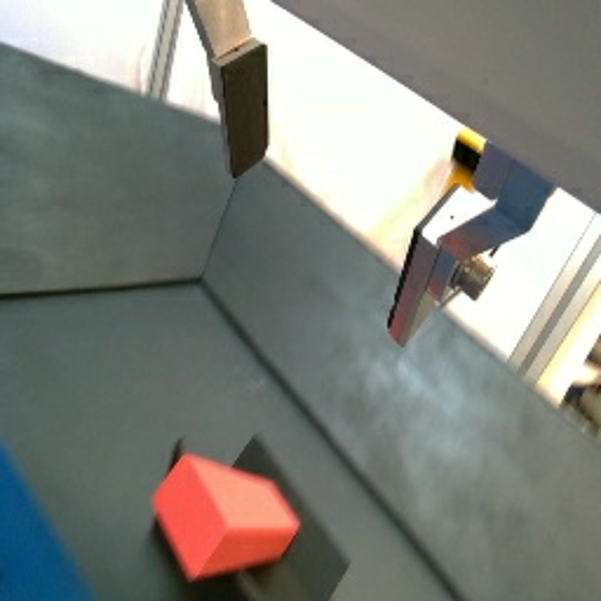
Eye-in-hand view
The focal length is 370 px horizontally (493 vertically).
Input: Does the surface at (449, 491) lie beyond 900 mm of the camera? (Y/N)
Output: N
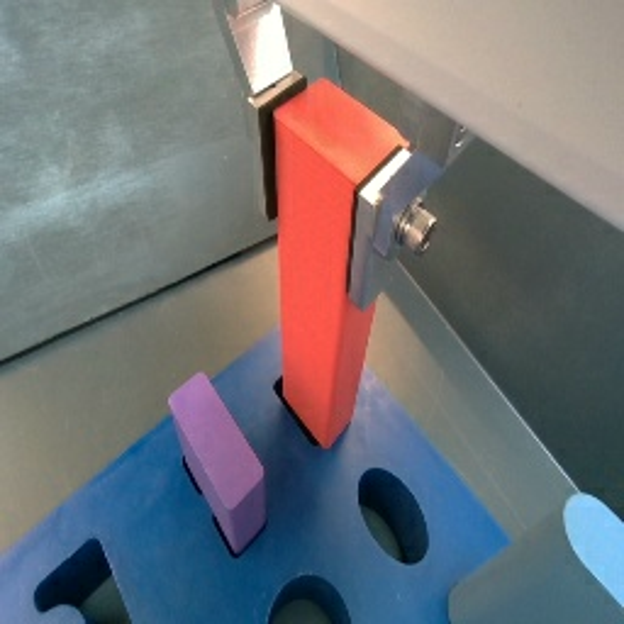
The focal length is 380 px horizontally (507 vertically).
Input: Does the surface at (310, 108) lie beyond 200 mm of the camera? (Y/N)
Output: N
